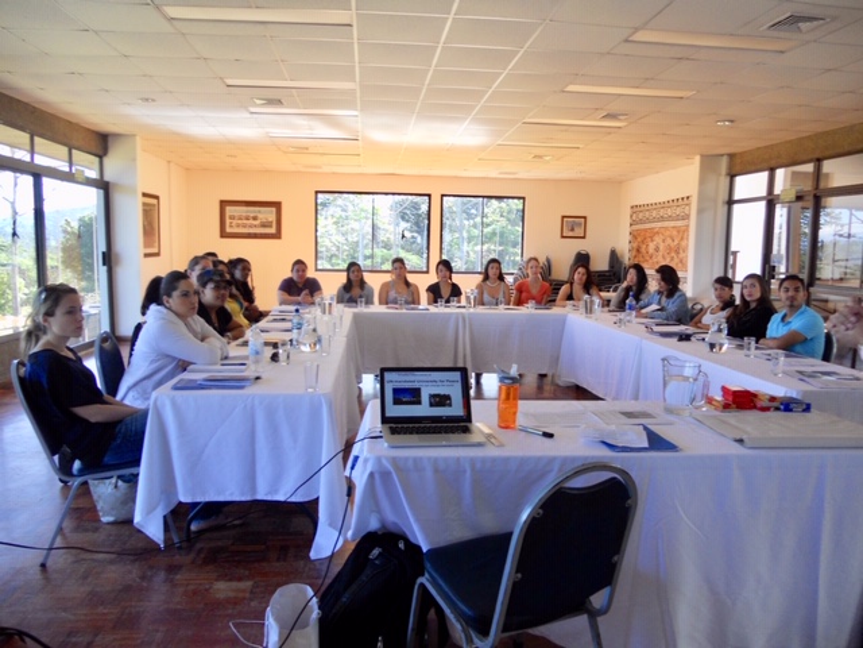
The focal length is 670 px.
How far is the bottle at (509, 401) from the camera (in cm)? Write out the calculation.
Opposite edges: (513, 365), (514, 429)
Physical size: about 23.0 cm
Size in the image = sqrt((514 - 513)^2 + (429 - 365)^2) = 64 px
Distance = focal length * physical size / size in the image = 670 * 23.0 / 64 = 240.8 cm
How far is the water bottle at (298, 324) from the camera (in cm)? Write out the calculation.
Opposite edges: (298, 306), (296, 347)
Physical size: about 26.1 cm
Size in the image = sqrt((298 - 296)^2 + (347 - 306)^2) = 41 px
Distance = focal length * physical size / size in the image = 670 * 26.1 / 41 = 426.5 cm
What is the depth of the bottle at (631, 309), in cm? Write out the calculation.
Opposite edges: (631, 291), (630, 323)
Physical size: about 30.3 cm
Size in the image = sqrt((631 - 630)^2 + (323 - 291)^2) = 32 px
Distance = focal length * physical size / size in the image = 670 * 30.3 / 32 = 634.4 cm
